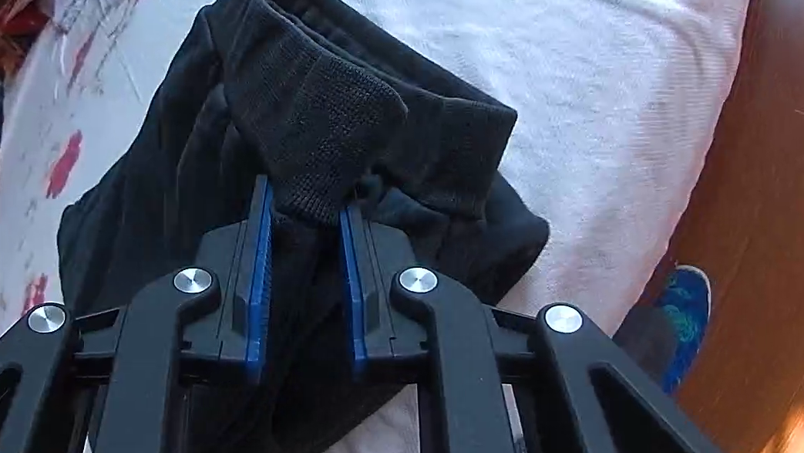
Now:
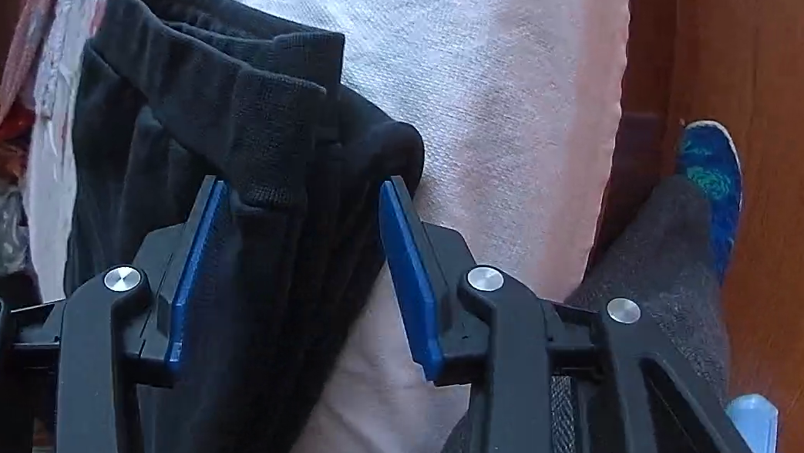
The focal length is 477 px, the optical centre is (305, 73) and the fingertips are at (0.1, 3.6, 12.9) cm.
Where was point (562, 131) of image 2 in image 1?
[638, 257]
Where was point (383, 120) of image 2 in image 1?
[523, 209]
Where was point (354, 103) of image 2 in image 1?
[498, 183]
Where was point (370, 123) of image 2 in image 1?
[514, 210]
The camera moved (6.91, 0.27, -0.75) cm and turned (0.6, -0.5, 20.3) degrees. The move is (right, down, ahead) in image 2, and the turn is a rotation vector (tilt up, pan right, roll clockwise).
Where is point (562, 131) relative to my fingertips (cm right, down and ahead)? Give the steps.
Match in image 1: (638, 257)
Lens distortion: too large to triangulate
Estimated depth: about 16.4 cm
Right of the camera: about 9.9 cm
Down from the camera: about 2.3 cm
Offset = (right, down, depth) - fingertips = (9.9, 2.3, 16.4) - (0.1, 3.6, 12.9) = (9.8, -1.3, 3.5) cm
Between the fingers? no
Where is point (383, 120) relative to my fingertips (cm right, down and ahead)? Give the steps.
Match in image 1: (523, 209)
Lens distortion: too large to triangulate
Estimated depth: about 16.6 cm
Right of the camera = (x - centre x) * depth / focal length = (383 - 305) * 16.6 / 477 = 2.7 cm
Down from the camera = (y - centre y) * depth / focal length = (120 - 73) * 16.6 / 477 = 1.6 cm
Offset = (right, down, depth) - fingertips = (2.7, 1.6, 16.6) - (0.1, 3.6, 12.9) = (2.6, -2.0, 3.7) cm
Between the fingers? no
